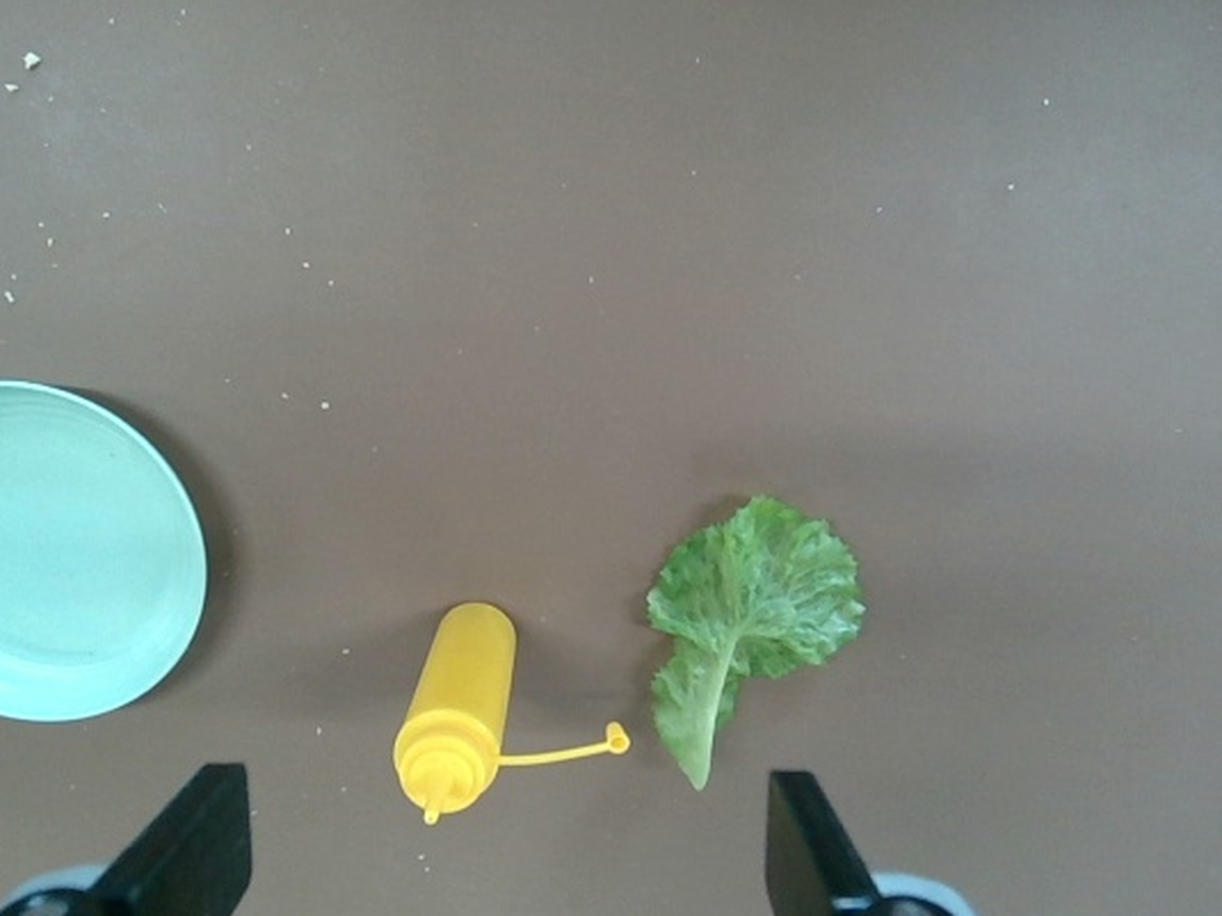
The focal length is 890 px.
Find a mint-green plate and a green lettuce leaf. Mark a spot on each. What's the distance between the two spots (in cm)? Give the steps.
Mint-green plate: at (23, 542), depth ≈ 50.7 cm
Green lettuce leaf: at (759, 599), depth ≈ 50.7 cm
Gap across the image ≈ 42.6 cm
Depth gap = 50.7 − 50.7 = 0.0 cm
Total distance = √(gap across the image² + depth gap²) = √(42.6² + 0.0²) = 42.6 cm
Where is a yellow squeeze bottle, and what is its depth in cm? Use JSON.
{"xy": [448, 743], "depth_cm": 38.2}
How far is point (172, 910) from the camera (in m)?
0.120
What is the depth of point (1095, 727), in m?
0.553
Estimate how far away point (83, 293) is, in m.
0.481
